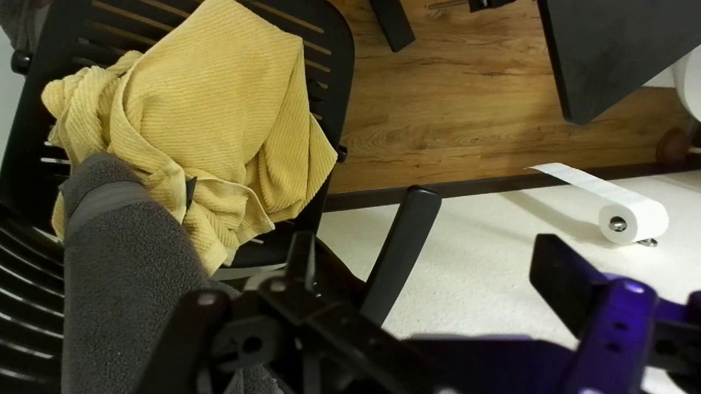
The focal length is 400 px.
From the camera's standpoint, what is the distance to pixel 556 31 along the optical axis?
462 mm

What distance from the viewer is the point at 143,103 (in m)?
0.503

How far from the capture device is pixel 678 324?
111 mm

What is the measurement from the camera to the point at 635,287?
11.5cm

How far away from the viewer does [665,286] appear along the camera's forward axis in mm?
906

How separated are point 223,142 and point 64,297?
0.865 feet

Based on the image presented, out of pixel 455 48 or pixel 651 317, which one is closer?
pixel 651 317

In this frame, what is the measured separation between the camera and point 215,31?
0.537 meters

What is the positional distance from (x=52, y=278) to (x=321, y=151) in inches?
15.94

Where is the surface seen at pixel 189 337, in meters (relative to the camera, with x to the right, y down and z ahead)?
(-0.037, 0.032, 0.092)

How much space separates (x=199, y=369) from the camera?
8.3 cm

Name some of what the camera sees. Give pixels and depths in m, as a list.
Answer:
- toilet roll (641, 219): 1.054 m

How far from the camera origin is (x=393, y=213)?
1.198 meters

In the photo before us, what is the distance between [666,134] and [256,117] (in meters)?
2.013

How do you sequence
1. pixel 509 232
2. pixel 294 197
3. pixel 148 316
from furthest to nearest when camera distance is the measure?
pixel 509 232
pixel 294 197
pixel 148 316

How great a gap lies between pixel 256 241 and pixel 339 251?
281 mm

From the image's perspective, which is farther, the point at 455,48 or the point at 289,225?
the point at 455,48

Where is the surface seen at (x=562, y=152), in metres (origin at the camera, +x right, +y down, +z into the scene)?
(0.875, -0.192, 1.663)
